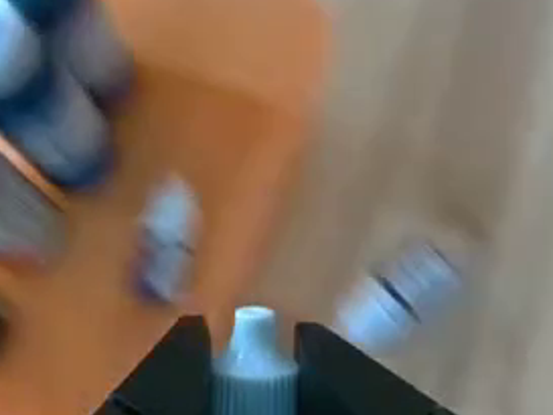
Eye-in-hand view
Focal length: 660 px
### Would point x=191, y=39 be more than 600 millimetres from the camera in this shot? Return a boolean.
false

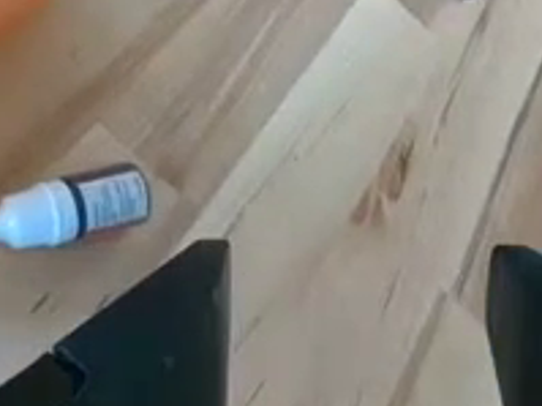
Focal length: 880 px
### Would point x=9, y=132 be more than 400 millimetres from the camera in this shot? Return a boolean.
false

